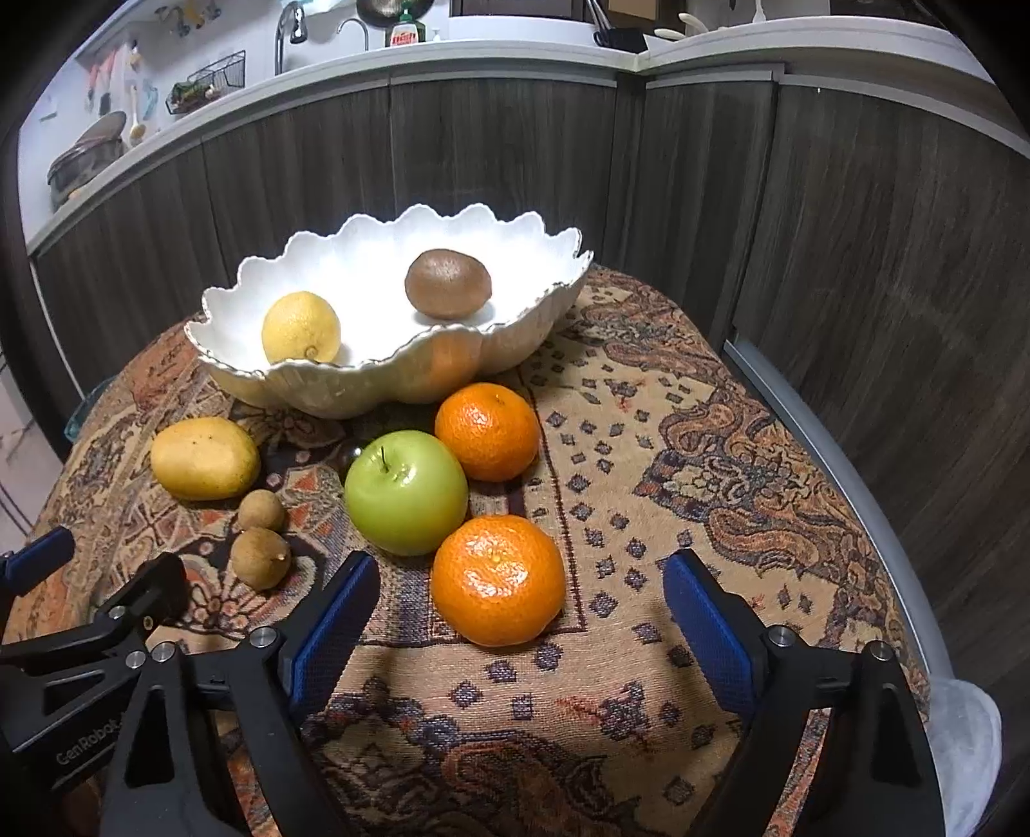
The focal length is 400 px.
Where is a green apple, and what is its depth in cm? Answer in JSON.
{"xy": [405, 489], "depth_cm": 13.4}
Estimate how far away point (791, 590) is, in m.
0.136
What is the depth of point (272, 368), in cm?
13.8
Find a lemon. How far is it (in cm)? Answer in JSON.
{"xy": [302, 324], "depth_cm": 20.2}
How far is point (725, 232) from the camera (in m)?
0.386
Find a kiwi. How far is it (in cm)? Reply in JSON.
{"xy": [445, 283], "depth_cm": 26.0}
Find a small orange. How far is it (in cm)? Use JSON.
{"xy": [499, 573], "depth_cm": 11.6}
